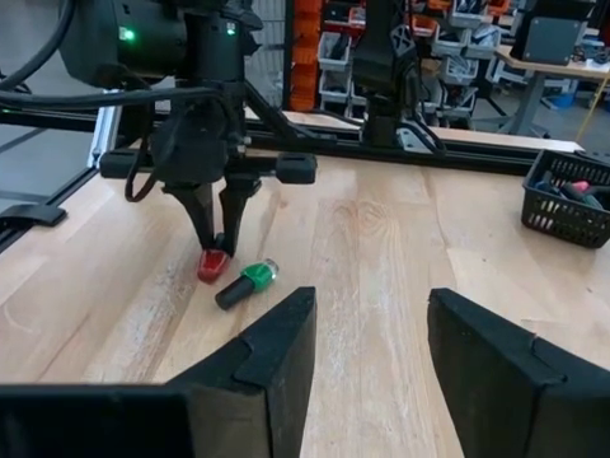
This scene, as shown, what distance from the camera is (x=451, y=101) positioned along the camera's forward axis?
2092mm

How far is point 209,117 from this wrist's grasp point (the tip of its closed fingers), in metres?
0.242

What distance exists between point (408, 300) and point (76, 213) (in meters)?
0.350

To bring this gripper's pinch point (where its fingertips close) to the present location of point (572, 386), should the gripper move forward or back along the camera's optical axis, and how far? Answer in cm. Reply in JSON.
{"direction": "back", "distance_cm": 5.3}

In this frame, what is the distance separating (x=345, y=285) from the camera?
371 millimetres

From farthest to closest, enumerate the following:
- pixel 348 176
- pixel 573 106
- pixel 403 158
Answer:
1. pixel 573 106
2. pixel 403 158
3. pixel 348 176

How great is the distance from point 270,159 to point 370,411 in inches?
8.60

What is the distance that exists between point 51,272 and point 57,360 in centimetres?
10.3

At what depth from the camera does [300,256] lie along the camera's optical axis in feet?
1.325

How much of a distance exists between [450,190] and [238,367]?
1.725ft

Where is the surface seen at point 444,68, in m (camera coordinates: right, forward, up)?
(0.701, 2.021, 0.807)

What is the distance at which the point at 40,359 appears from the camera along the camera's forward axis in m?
0.290

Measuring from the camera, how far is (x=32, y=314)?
32.4cm

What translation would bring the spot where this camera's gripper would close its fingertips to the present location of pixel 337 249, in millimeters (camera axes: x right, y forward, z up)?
(16, 307, -2)

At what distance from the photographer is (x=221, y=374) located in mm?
62

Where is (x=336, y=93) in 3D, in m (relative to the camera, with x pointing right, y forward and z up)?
(0.198, 2.550, 0.840)

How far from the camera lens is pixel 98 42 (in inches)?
10.19

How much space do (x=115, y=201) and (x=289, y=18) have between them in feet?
7.397

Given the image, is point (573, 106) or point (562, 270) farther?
point (573, 106)

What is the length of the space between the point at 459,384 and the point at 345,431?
0.195m

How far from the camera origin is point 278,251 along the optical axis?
0.408 m

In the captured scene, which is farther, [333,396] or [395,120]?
[395,120]

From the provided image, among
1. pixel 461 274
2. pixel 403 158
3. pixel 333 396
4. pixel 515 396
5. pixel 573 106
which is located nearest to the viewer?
pixel 515 396

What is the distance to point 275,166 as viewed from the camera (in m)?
0.360

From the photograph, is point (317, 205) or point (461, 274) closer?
point (461, 274)

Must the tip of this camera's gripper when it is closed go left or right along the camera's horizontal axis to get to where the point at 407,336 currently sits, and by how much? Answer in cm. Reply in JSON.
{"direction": "right", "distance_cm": 6.4}

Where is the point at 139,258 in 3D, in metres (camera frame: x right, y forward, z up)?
(-0.152, 0.388, -0.028)
